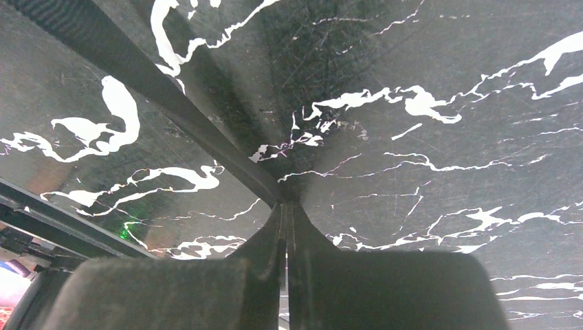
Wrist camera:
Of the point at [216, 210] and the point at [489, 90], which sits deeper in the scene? the point at [216, 210]
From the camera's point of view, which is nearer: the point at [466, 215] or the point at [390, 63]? the point at [390, 63]
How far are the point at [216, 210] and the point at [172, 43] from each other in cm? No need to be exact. about 9cm
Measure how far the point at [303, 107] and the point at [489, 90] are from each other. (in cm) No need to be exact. about 6cm
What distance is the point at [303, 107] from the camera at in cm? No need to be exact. about 10cm
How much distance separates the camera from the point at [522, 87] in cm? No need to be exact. about 9cm
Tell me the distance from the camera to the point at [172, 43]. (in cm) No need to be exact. about 9cm
